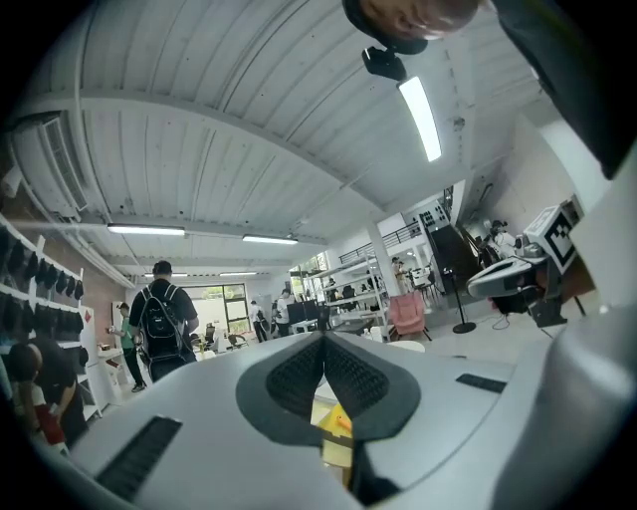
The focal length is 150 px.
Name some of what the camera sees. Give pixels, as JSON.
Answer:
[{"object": "yellow box", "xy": [335, 420]}]

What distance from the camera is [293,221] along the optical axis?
3.189 meters

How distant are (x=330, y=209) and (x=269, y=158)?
5.515ft

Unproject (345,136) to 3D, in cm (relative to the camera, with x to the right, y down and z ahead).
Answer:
(30.7, -143.4, 152.0)

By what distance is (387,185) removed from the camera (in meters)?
2.592

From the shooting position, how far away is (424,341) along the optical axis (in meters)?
2.089

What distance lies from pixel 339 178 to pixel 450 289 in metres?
4.346

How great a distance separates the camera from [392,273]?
324.6cm

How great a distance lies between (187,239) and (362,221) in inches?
162.19

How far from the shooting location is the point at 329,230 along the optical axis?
4.023 meters

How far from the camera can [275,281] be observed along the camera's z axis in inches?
217.48

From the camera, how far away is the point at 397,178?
2426 millimetres

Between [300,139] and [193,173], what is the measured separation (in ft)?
4.562

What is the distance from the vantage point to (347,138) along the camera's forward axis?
1.546 meters

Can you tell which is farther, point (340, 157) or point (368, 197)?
point (368, 197)

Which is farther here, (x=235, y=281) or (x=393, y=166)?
(x=235, y=281)

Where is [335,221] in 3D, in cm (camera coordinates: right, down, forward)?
(38.0, -84.0, 361.3)
